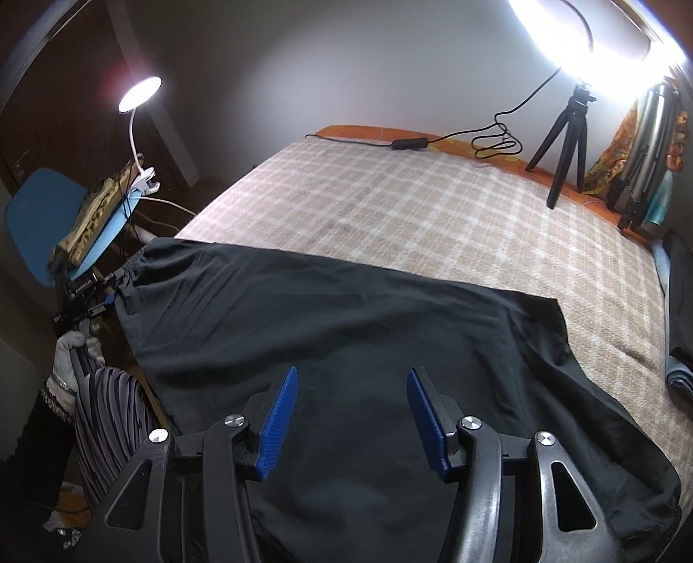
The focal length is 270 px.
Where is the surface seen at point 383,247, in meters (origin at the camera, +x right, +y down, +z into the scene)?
(0.038, -0.057, 0.290)

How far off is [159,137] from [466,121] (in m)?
1.572

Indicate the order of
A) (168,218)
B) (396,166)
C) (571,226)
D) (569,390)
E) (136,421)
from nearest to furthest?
(569,390) < (136,421) < (571,226) < (396,166) < (168,218)

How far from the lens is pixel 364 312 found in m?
0.239

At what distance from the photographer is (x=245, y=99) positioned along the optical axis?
0.647 m

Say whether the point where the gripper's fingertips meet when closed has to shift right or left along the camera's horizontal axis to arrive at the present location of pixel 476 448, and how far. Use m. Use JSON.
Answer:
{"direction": "right", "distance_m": 0.034}

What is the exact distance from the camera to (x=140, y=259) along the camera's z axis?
360 millimetres

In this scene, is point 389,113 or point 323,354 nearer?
point 323,354

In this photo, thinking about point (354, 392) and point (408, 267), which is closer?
point (354, 392)

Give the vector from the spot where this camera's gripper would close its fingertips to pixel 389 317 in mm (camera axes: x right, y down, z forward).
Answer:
(34, -21, 102)

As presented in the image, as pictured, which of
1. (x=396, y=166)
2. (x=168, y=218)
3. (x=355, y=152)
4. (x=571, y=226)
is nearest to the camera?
(x=571, y=226)

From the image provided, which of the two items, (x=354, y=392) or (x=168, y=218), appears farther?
(x=168, y=218)

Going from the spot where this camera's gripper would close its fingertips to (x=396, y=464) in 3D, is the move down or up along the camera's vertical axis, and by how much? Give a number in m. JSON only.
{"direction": "down", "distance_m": 0.086}

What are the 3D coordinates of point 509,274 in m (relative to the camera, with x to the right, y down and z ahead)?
(0.168, -0.026, 0.244)

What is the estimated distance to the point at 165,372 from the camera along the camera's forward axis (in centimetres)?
24.0

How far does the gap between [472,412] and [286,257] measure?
24.0cm

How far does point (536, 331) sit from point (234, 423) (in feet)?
0.757

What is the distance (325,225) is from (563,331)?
0.949 ft

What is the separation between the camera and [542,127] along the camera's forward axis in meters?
0.275

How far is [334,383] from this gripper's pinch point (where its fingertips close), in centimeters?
8.7

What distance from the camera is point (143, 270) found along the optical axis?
0.344 meters

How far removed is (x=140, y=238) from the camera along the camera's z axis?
632 mm

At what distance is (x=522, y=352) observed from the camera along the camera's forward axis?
190 mm

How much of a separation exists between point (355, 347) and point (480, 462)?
0.172 meters

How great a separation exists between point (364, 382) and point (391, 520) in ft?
0.380

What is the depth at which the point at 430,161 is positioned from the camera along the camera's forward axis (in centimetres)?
38.1

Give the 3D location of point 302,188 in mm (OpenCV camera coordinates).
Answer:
(-75, -176, 395)
